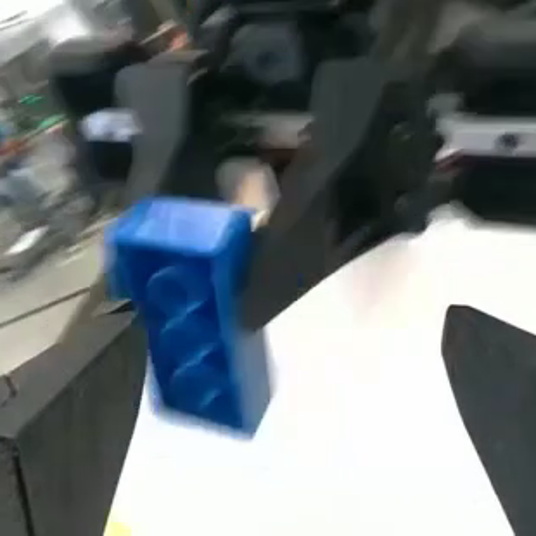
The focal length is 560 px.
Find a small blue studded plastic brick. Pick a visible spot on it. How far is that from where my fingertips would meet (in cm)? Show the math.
Where the fingertips would meet: pixel (299, 328), depth: about 11.0 cm
Small blue studded plastic brick: pixel (178, 239), depth: about 13.1 cm
Forward = object depth - fingertip depth = 13.1 - 11.0 = 2.1 cm
Right of the fingertips: about -2.6 cm
Down from the fingertips: about -1.7 cm
Straight-line distance = sqrt(forward^2 + right^2 + down^2) = sqrt(2.1^2 + (-2.6)^2 + (-1.7)^2) = 3.7 cm
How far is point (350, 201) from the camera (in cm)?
16.5
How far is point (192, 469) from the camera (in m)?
0.44
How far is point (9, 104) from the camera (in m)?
4.68
